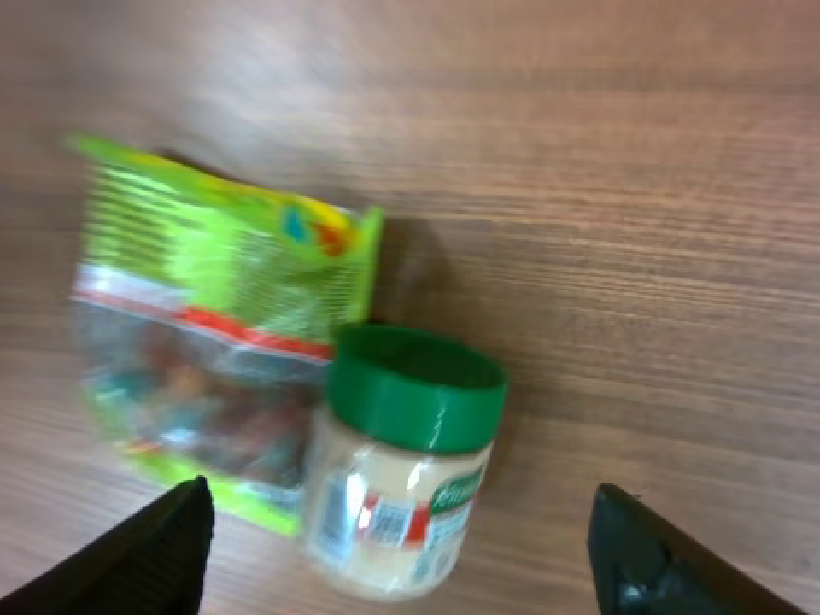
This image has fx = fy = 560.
If you pan a magnifier upward starting at the photo's bottom edge, which of the green packet seen at (224, 279) or the green lid seen at (417, 386) does it pass over first?
A. the green lid
B. the green packet

A. the green lid

Turning the photo 90 degrees so its left edge becomes the bottom, would the green packet seen at (224, 279) be above or below the gripper?
A. above
B. below

B. below

If someone wants the gripper to back off from the green packet seen at (224, 279), which way, left or right, should they move it in the camera's view?
A. right
B. left

A. right

After a quarter turn clockwise of the image, which of the green packet seen at (224, 279) or the green lid seen at (417, 386) lies closer to the left edge?
A. the green packet
B. the green lid

B. the green lid

